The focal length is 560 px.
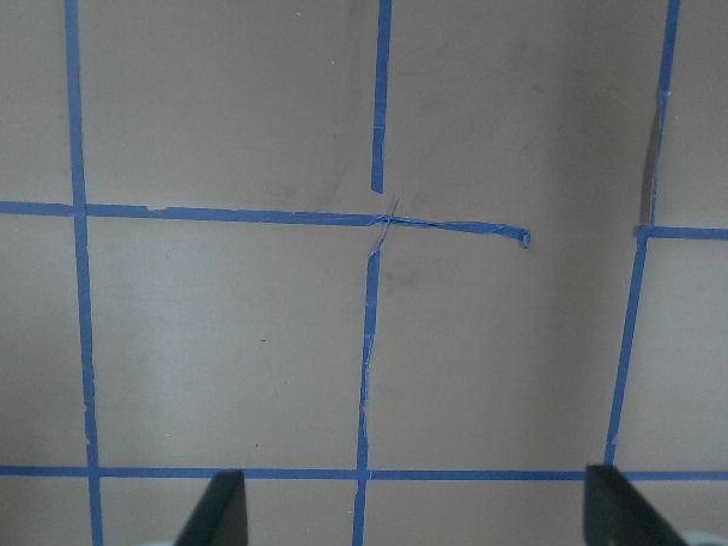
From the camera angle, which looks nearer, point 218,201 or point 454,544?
point 218,201

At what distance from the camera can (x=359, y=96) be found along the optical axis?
17.84 inches

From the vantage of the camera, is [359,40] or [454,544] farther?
[454,544]

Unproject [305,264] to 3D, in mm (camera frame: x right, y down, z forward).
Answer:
(-50, -8, 476)

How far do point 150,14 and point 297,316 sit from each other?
26.6cm

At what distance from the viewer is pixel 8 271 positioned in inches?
18.25

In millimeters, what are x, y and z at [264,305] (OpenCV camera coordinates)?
(-86, 29, 481)

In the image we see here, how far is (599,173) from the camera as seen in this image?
47.5cm

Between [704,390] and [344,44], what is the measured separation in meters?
0.453

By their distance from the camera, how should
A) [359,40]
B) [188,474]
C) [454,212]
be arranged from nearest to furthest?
[359,40], [454,212], [188,474]

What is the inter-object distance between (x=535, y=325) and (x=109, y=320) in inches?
14.66

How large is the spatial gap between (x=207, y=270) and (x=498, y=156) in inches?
10.38

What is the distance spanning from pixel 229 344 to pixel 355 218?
0.509 ft

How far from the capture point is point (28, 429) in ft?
1.608

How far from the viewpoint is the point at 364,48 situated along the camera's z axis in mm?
446

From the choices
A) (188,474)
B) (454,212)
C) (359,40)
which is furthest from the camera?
(188,474)

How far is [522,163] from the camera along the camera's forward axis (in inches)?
18.51

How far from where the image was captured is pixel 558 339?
502mm

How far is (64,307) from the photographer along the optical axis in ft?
1.548

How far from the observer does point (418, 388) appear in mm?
503

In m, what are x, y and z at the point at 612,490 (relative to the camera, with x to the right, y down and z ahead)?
(0.058, 0.051, 0.128)

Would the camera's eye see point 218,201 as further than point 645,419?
No

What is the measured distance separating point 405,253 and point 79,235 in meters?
0.271
